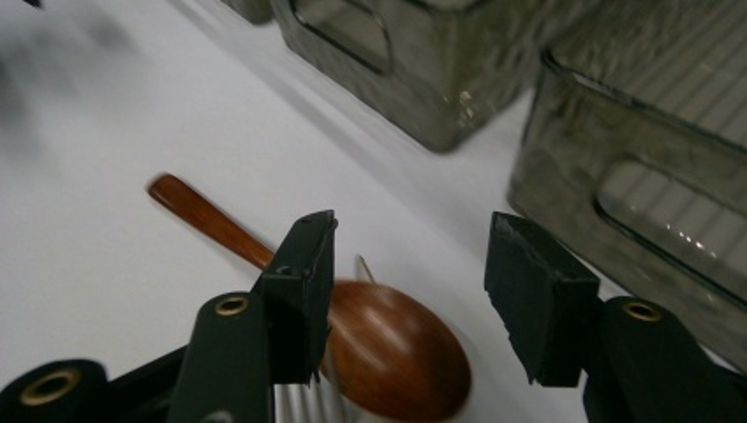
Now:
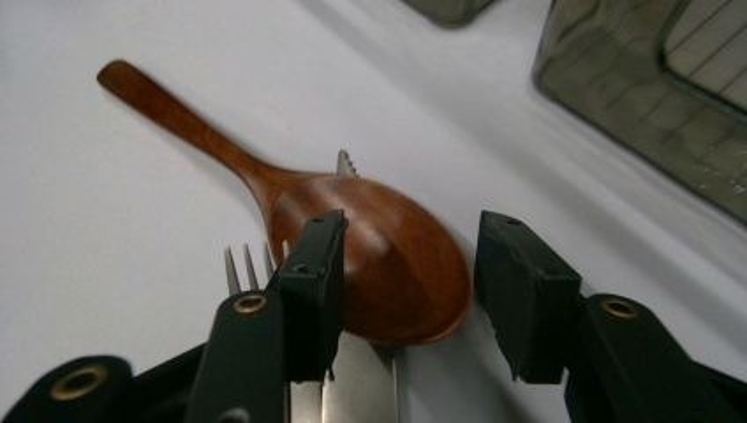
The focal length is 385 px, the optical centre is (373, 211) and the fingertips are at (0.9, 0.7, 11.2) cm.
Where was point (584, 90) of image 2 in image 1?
[544, 210]
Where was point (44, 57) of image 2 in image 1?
[97, 167]
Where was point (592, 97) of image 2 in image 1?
[551, 216]
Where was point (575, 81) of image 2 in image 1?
[538, 203]
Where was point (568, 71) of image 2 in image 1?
[532, 194]
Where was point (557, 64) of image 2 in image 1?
[524, 188]
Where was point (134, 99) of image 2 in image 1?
[181, 209]
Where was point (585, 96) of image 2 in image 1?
[546, 214]
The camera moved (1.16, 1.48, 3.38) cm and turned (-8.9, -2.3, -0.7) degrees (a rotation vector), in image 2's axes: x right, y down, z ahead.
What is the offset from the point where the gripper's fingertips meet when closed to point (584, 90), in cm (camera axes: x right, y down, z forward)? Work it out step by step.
Match in image 1: (544, 210)
Lens distortion: small
With the camera's turn undone = (544, 210) rotated by (8.9, 2.3, 0.7) degrees = (565, 151)
Parallax in y = 151 - 90 = 61 px
Pixels from centre = 151 - 211 = -60 px
Depth = (focal length * move down - pixels from centre * move ahead) / parallax = (385 * 1.48 - (-60) * 3.38) / 61 = (569.8 - (-202.8)) / 61 = 772.6 / 61 = 12.7 cm
Right of the camera = (x - centre x) * depth / focal length = (584 - 373) * 12.7 / 385 = 7.0 cm
Down from the camera = (y - centre y) * depth / focal length = (90 - 211) * 12.7 / 385 = -4.0 cm
From the fingertips = (right, down, depth) - fingertips = (7.0, -4.0, 12.7) - (0.9, 0.7, 11.2) = (6.1, -4.7, 1.5) cm
Between the fingers? no
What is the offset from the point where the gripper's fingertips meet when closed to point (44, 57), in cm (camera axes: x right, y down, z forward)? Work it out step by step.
Match in image 1: (97, 167)
Lens distortion: small
With the camera's turn undone = (97, 167) rotated by (8.9, 2.3, 0.7) degrees = (113, 104)
Parallax in x = 113 - 44 = 69 px
Pixels from centre = 113 - 373 = -260 px
Depth = (focal length * move right - pixels from centre * move ahead) / parallax = (385 * 1.16 - (-260) * 3.38) / 69 = (446.6 - (-878.8)) / 69 = 1325.4 / 69 = 19.2 cm
Right of the camera = (x - centre x) * depth / focal length = (44 - 373) * 19.2 / 385 = -16.4 cm
Down from the camera = (y - centre y) * depth / focal length = (57 - 211) * 19.2 / 385 = -7.7 cm
From the fingertips = (right, down, depth) - fingertips = (-16.4, -7.7, 19.2) - (0.9, 0.7, 11.2) = (-17.3, -8.4, 8.0) cm
Between the fingers? no
